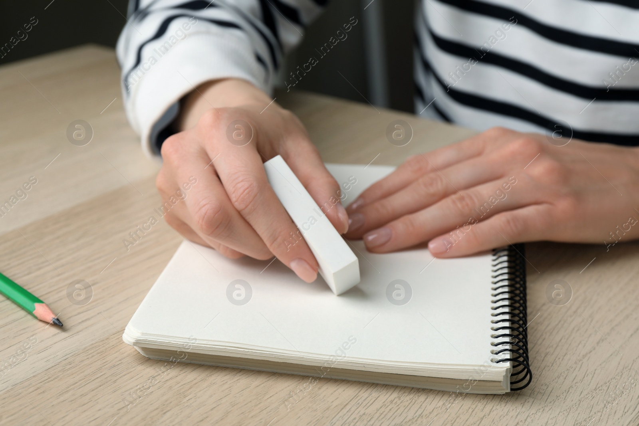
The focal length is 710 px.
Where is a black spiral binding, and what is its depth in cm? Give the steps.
Position in the image: (511, 313)
Opposite edges: (507, 246), (516, 389)
Apparent size = sqrt((516 - 507)^2 + (389 - 246)^2) = 143 px
Actual size ≈ 5.7 cm
Distance from the camera = focal length * actual size / apparent size = 710 * 5.7 / 143 = 28.3 cm
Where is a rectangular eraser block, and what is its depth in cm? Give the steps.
Position in the image: (314, 228)
Opposite edges: (270, 159), (352, 287)
Apparent size = sqrt((352 - 270)^2 + (287 - 159)^2) = 152 px
Actual size ≈ 6.1 cm
Distance from the camera = focal length * actual size / apparent size = 710 * 6.1 / 152 = 28.5 cm
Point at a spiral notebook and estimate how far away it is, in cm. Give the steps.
Position in the image: (353, 324)
Opposite edges: (139, 308), (525, 321)
Apparent size = sqrt((525 - 139)^2 + (321 - 308)^2) = 386 px
Actual size ≈ 14.9 cm
Distance from the camera = focal length * actual size / apparent size = 710 * 14.9 / 386 = 27.4 cm
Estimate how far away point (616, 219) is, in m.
0.32
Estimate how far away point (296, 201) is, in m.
0.29
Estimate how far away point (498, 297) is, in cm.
28.6
